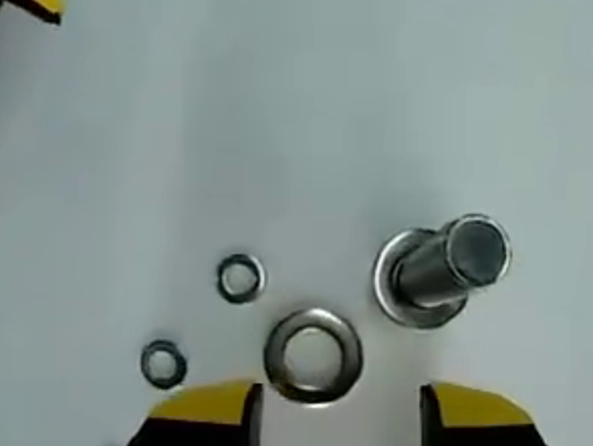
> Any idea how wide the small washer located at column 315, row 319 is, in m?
Approximately 0.035 meters.
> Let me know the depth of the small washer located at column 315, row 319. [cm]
About 15.0 centimeters.
